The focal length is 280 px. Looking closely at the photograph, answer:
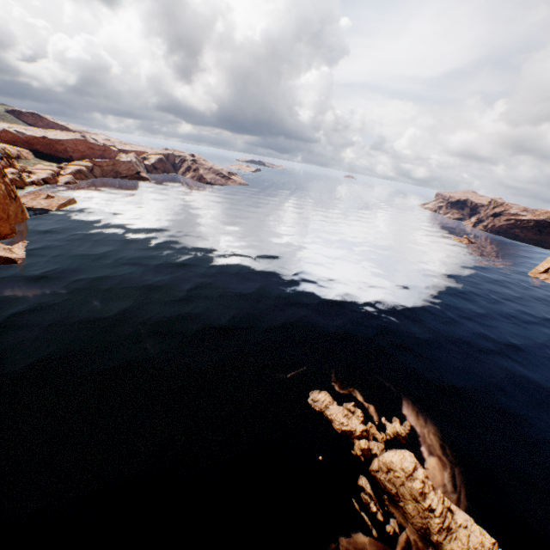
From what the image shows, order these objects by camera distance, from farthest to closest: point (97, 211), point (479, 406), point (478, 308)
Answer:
point (97, 211)
point (478, 308)
point (479, 406)

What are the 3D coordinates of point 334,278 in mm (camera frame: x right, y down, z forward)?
(12006, 605, 55281)

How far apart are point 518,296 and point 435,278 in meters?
18.7

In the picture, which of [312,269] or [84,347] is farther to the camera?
[312,269]

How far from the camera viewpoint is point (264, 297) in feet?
144

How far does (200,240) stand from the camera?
6241 centimetres

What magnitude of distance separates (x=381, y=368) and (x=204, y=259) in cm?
3605

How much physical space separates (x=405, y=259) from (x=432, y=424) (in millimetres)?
53989

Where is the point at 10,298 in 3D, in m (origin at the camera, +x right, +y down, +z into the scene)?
(-32.37, 2.90, 33.69)

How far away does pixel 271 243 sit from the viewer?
68.1 meters

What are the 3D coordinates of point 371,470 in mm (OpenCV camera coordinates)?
(7542, 15252, 21453)

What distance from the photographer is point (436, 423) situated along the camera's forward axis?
27141mm

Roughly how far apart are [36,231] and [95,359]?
40.6m

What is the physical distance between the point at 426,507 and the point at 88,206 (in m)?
85.4

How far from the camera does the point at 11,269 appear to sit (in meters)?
39.4

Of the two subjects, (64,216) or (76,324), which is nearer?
(76,324)

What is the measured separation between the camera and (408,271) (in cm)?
6619

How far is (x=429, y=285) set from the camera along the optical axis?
5978 centimetres

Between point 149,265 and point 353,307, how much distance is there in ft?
116

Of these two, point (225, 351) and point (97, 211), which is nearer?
point (225, 351)

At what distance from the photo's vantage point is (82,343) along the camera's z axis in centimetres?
2908

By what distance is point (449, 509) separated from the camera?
1917 cm

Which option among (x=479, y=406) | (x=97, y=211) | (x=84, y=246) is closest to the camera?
(x=479, y=406)
